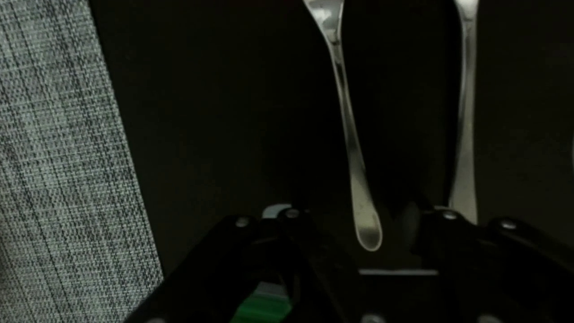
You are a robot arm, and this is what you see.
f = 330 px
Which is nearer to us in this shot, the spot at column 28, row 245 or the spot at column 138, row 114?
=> The spot at column 138, row 114
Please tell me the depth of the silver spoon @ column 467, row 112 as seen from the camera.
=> 15.6 cm
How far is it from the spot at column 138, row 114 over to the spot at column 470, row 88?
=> 16.3 cm
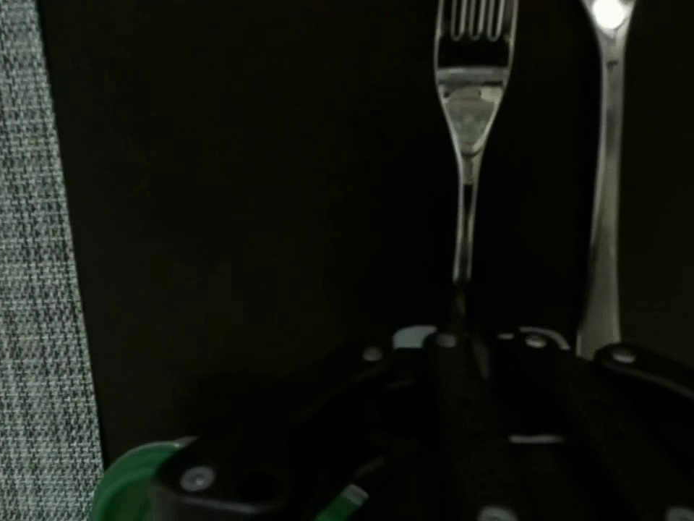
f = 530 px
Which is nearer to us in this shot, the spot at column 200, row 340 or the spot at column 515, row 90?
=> The spot at column 515, row 90
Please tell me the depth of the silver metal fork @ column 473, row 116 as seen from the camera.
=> 15.6 cm
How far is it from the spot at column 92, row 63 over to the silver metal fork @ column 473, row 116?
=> 11.8 cm
